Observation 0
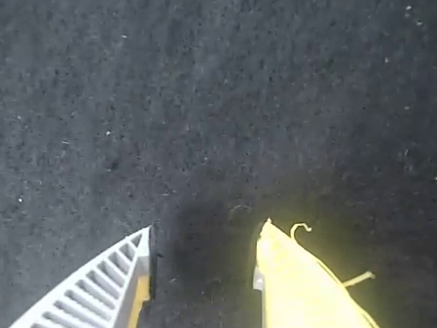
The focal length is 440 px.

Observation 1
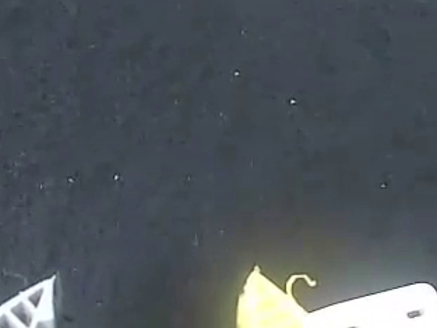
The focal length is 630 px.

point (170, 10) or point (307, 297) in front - point (307, 297)
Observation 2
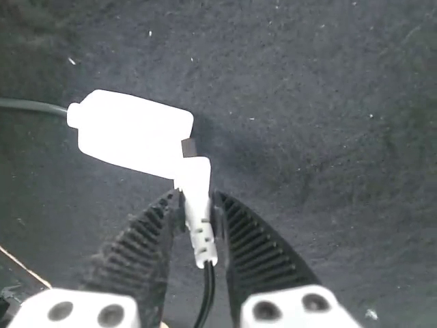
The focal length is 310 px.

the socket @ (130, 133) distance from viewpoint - 0.143 m
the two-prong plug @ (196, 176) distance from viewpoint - 0.128 m
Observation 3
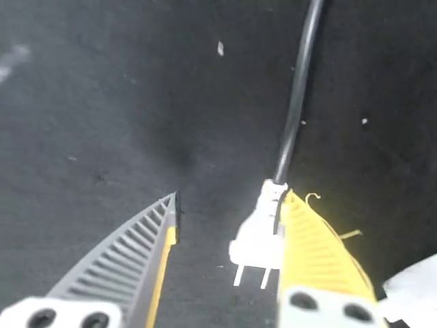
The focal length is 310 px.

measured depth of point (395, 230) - 0.133 m
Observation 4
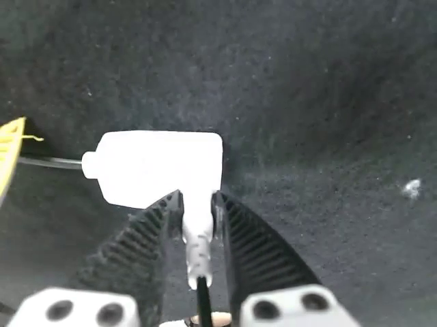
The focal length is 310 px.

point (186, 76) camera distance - 0.110 m
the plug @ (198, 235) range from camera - 0.114 m
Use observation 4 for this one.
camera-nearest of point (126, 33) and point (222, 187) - point (126, 33)
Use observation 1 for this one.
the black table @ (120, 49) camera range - 0.241 m
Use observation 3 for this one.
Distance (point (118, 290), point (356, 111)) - 0.097 m
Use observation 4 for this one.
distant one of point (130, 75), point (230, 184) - point (230, 184)
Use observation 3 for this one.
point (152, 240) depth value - 0.100 m
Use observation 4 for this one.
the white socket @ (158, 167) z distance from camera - 0.126 m
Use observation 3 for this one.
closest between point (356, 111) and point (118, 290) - point (118, 290)
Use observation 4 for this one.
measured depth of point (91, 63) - 0.109 m
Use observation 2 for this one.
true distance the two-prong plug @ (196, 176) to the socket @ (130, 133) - 0.040 m
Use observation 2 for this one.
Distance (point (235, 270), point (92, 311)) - 0.039 m
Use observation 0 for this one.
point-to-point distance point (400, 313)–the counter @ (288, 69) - 0.075 m
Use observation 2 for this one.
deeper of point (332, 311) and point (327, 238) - point (327, 238)
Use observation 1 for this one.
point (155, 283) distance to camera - 0.199 m
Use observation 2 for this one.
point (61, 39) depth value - 0.137 m
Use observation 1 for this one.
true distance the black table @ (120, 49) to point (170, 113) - 0.033 m
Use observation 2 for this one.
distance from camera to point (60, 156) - 0.170 m
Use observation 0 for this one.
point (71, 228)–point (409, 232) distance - 0.097 m
